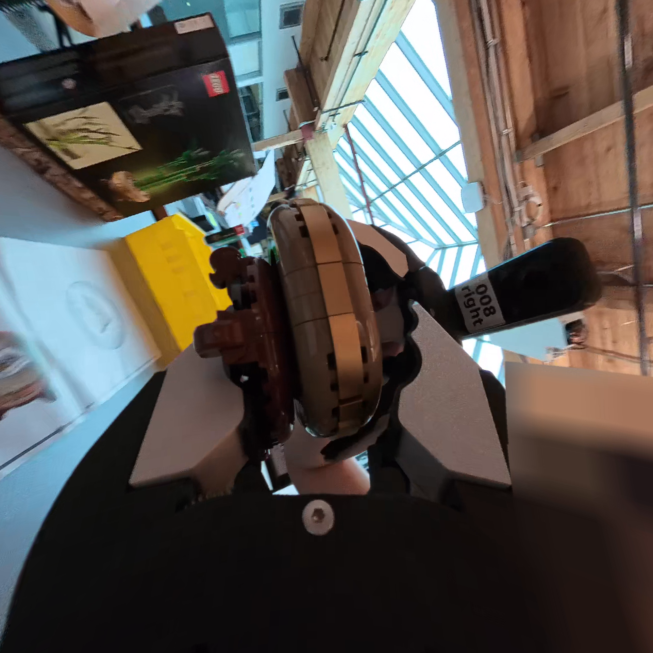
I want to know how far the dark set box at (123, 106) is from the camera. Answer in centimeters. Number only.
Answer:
31
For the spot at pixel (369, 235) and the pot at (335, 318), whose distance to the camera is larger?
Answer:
spot at pixel (369, 235)
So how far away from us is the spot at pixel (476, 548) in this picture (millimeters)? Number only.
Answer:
46
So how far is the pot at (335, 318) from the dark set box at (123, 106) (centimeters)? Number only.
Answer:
40
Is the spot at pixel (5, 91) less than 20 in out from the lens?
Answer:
yes
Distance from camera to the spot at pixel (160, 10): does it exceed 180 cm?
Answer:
yes
